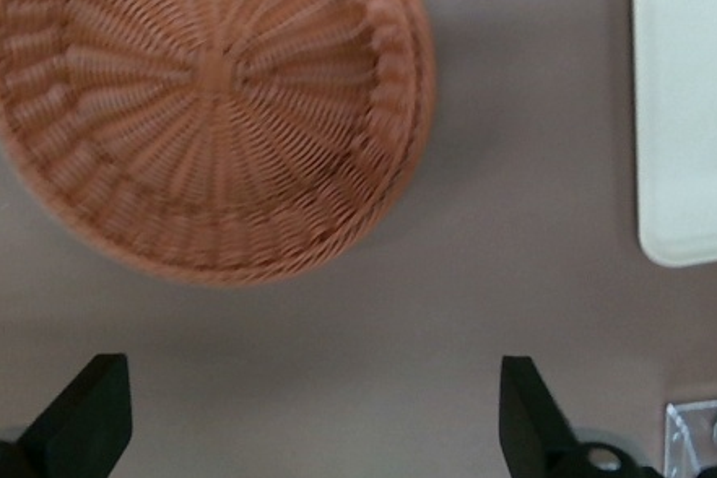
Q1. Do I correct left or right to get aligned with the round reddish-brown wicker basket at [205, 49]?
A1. left

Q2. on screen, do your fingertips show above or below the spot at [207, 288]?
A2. below

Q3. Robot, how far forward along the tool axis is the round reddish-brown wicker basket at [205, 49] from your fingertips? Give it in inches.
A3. 11.6

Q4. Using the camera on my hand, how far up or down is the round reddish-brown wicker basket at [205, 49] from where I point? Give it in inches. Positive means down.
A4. -3.3

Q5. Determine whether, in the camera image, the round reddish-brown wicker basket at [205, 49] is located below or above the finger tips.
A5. above

